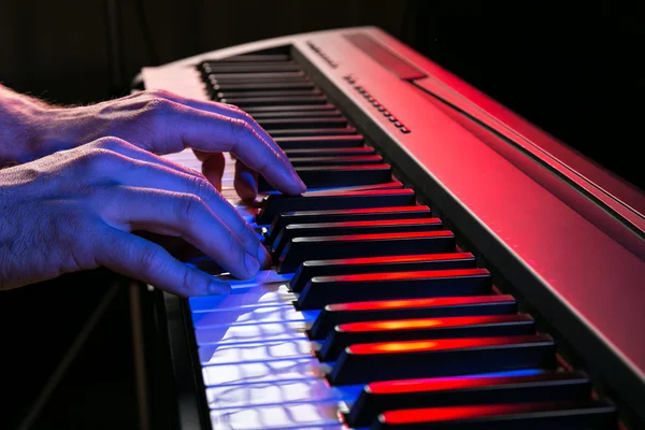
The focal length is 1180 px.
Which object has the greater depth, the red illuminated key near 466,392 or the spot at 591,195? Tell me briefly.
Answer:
The spot at 591,195.
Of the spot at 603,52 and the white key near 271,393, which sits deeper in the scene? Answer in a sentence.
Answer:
The spot at 603,52 is further away.
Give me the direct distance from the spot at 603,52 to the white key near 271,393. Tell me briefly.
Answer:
roughly 33.9 cm
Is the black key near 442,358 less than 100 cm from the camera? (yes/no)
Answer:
Yes
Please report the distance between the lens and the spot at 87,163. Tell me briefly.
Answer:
Approximately 55.8 cm.
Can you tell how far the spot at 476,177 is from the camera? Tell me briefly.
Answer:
61.1 cm.
